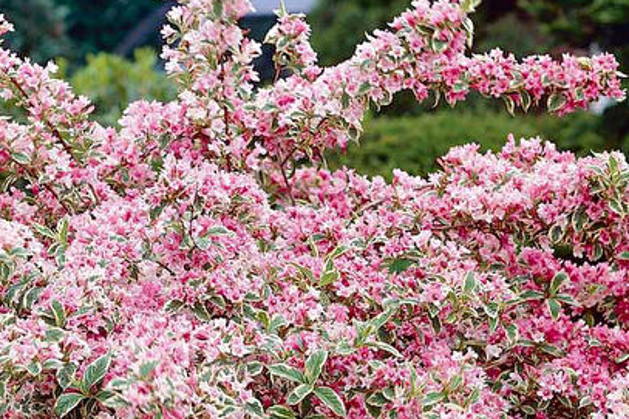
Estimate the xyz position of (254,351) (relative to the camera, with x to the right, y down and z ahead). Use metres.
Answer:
(-0.10, 0.23, 2.30)

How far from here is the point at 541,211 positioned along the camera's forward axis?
261 centimetres

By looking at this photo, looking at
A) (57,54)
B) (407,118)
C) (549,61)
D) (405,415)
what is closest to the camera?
(405,415)

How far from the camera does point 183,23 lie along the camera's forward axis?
2753mm

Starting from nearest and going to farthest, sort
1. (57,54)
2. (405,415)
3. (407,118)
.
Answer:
(405,415) < (407,118) < (57,54)

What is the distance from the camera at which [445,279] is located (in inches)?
98.6

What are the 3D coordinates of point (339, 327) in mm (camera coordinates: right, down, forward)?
(41, 194, 2350)

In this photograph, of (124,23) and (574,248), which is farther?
(124,23)

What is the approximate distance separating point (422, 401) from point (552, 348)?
0.44m

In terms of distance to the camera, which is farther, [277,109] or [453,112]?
[453,112]

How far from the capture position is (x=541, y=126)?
677 cm

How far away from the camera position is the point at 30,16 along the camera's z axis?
35.4 feet

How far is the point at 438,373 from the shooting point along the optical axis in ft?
7.63

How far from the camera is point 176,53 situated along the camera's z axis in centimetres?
277

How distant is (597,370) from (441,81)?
63cm

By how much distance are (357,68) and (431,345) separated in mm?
548

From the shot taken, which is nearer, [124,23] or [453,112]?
[453,112]

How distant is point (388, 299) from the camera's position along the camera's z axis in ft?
8.18

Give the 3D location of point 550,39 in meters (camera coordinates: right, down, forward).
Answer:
(1.32, -0.95, 8.08)

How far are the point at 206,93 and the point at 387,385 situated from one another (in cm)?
71

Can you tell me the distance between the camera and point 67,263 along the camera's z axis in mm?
2364

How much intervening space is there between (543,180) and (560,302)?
9.9 inches

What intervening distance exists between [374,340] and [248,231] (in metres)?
0.42
